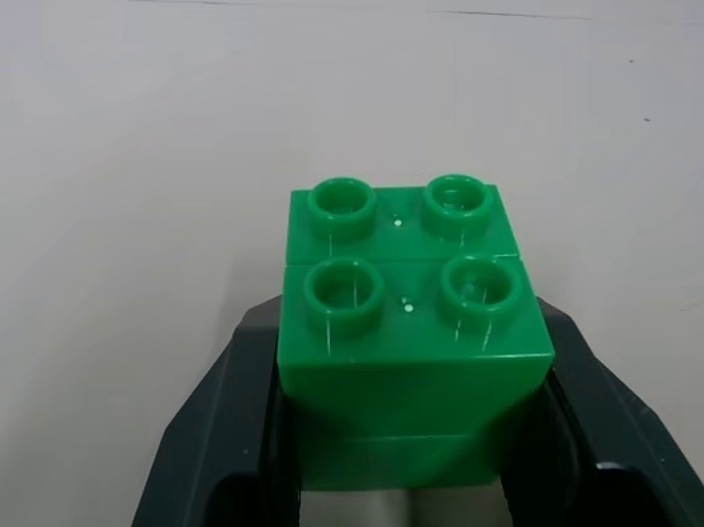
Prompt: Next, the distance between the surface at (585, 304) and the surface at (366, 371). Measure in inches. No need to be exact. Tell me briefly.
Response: Best guess: 2in.

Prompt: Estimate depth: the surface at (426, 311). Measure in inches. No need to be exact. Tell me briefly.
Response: 3in from the camera.

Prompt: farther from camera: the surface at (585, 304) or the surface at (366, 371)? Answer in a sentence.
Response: It's the surface at (585, 304).

